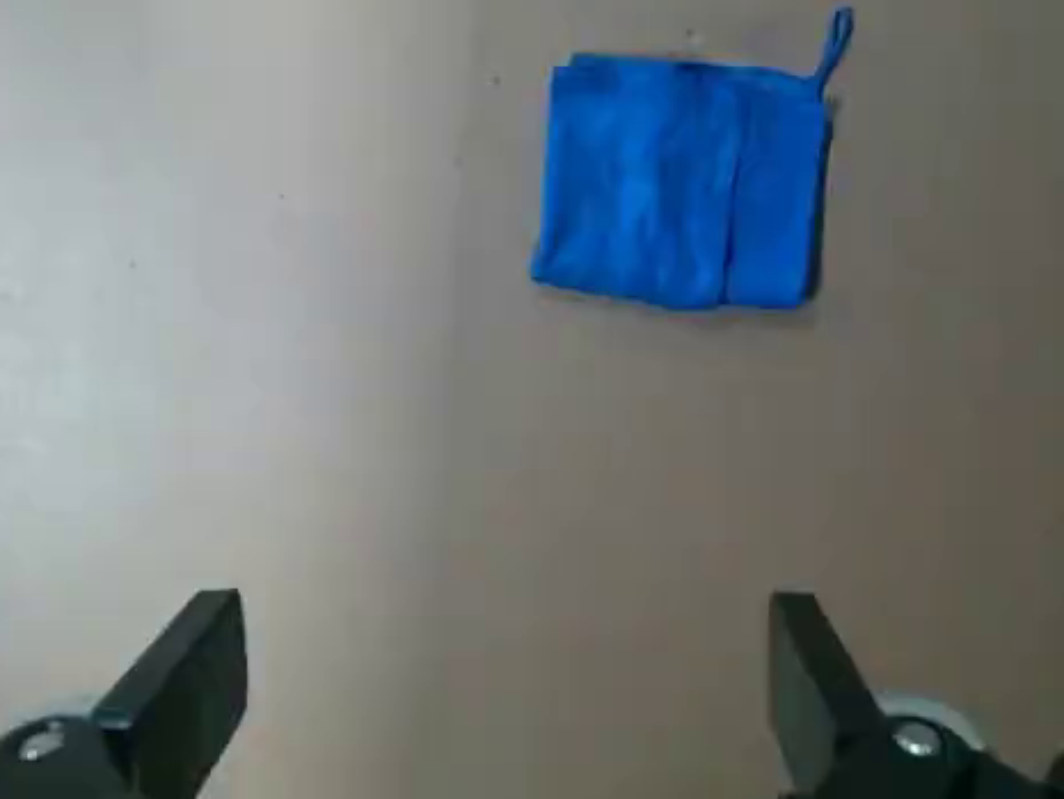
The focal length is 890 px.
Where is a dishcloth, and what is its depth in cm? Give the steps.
Location: (685, 179)
Edge pixels: (545, 139), (825, 165)
Apparent size = sqrt((825 - 545)**2 + (165 - 139)**2) = 281 px
Physical size ~ 17.6 cm
Depth = focal length * physical size / apparent size = 890 * 17.6 / 281 = 55.7 cm
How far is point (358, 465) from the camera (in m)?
0.589
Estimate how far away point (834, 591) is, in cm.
59.4
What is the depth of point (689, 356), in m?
0.575
